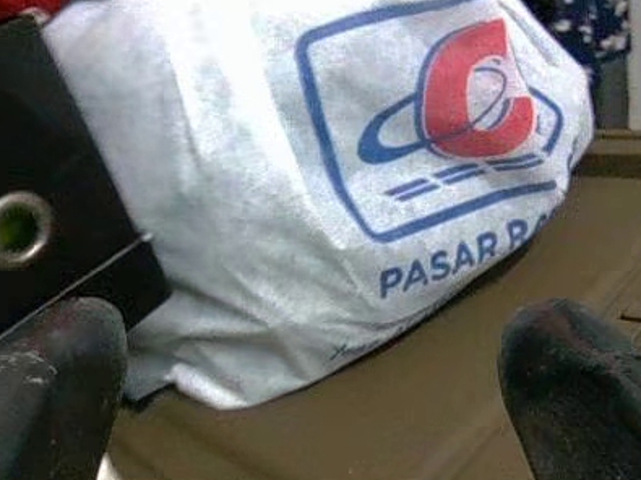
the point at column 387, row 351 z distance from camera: 35 cm
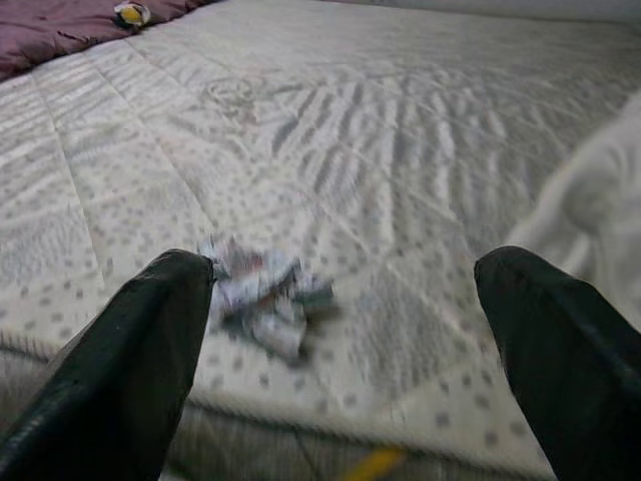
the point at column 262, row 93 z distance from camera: 63 cm
